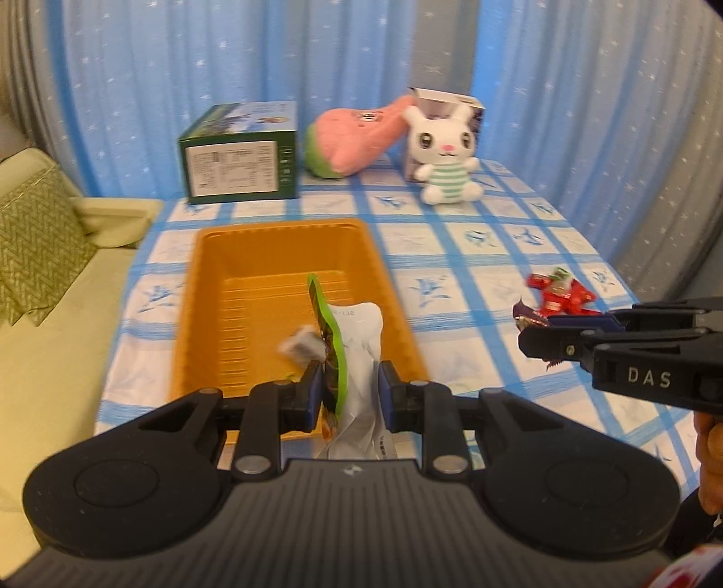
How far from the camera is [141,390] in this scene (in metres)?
0.290

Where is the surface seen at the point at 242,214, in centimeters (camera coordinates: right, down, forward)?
(-18.3, -11.9, 53.3)

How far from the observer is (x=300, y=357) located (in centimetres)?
33.1

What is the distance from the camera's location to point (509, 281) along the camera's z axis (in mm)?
461

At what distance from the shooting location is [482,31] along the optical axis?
624 millimetres

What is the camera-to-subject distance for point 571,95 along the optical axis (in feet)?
2.157

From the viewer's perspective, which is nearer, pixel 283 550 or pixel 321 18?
pixel 283 550

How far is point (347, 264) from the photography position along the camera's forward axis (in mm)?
435

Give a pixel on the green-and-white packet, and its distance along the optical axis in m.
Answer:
(356, 361), 0.140 m

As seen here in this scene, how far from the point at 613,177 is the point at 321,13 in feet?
3.224

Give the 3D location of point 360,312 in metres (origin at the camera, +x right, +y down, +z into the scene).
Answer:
(0.004, 0.013, 0.159)

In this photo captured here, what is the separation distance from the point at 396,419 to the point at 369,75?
2.900ft

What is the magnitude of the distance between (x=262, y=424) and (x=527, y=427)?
7.0cm

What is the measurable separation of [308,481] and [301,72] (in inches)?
35.81

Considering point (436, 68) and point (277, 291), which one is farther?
point (436, 68)

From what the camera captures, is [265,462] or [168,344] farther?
[168,344]

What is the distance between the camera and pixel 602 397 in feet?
1.041

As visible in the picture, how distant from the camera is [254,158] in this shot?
1.685 ft
